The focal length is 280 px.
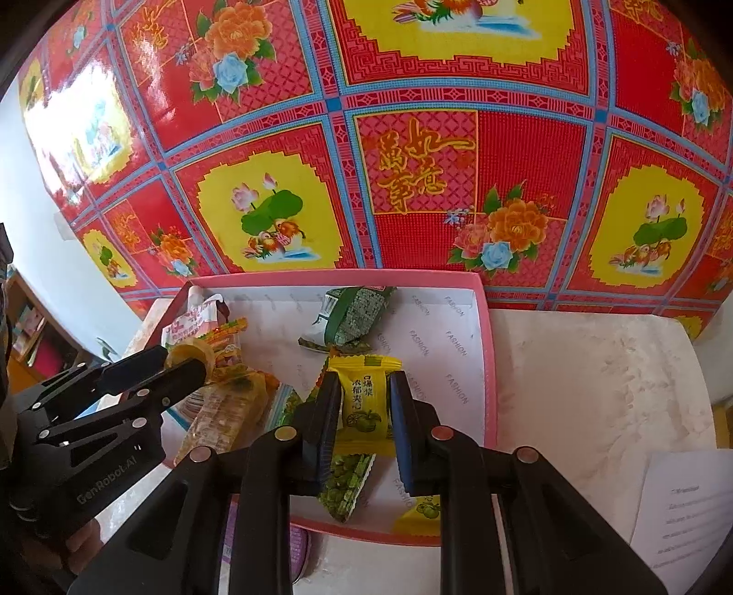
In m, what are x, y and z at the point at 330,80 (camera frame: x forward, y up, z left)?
(0.111, 0.118, 0.019)

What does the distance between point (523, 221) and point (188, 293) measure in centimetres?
29.9

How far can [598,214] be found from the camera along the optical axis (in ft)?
0.425

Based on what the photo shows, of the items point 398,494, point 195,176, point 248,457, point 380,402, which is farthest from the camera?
point 195,176

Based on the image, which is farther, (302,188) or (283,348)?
(283,348)

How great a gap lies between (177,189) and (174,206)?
0.020m

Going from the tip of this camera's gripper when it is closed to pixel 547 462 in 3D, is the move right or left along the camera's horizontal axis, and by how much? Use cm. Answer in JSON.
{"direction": "right", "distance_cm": 4.9}

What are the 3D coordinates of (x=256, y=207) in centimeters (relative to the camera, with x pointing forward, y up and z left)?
(18.3, 7.2, 8.0)

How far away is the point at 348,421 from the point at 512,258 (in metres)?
0.153

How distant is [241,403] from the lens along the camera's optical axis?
15.7 centimetres

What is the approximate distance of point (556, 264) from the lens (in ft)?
0.557

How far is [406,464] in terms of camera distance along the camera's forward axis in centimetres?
7.1

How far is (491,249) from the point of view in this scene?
175 mm

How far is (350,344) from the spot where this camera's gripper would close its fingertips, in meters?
0.057

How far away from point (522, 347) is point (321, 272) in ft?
0.539

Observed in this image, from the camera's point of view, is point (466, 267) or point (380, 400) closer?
point (380, 400)

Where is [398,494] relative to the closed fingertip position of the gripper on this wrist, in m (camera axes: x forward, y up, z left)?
(0.003, -0.070, -0.017)

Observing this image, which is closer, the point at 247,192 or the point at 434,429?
the point at 434,429

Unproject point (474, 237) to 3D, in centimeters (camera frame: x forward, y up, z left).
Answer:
(17.2, 4.5, -7.0)

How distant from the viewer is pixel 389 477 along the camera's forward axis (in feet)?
0.460

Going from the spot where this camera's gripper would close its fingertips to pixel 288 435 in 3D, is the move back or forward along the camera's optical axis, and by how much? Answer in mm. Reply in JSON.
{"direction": "back", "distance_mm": 53}

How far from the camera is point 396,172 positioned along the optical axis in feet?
0.491

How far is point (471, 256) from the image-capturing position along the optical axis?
0.185 meters

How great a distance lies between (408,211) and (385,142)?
0.156 ft

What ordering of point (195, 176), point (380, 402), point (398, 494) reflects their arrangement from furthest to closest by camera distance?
1. point (195, 176)
2. point (398, 494)
3. point (380, 402)

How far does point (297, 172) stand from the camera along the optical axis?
0.159 m

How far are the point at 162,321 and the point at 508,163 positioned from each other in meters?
0.310
